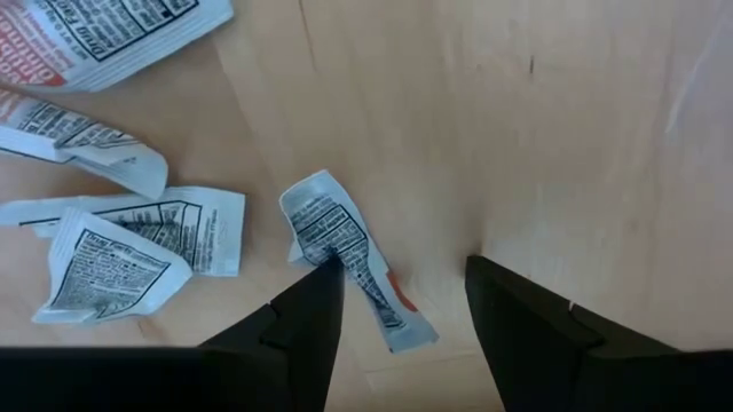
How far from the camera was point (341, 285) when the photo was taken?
97 millimetres

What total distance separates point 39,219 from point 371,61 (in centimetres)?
9.1

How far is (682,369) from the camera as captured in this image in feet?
0.13

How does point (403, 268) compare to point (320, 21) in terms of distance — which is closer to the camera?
point (320, 21)

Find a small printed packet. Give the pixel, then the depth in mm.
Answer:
(344, 247), 104 mm

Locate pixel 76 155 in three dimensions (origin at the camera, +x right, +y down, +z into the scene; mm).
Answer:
(-62, -11, 78)

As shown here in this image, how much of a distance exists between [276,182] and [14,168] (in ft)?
0.22

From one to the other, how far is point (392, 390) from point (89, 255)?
0.11 meters

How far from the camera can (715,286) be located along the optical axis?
4.16 inches

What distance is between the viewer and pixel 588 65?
0.08 m

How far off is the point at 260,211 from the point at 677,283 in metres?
0.12

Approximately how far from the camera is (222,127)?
0.09 meters

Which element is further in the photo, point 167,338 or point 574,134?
point 167,338

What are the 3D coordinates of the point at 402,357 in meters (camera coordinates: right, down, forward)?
(0.012, 0.052, 0.127)

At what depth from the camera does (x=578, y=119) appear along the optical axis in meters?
0.08

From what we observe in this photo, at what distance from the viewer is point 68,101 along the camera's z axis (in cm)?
8.4

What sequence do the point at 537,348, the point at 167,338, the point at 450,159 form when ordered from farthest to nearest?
the point at 167,338
the point at 450,159
the point at 537,348

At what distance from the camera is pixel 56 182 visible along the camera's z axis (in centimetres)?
9.5
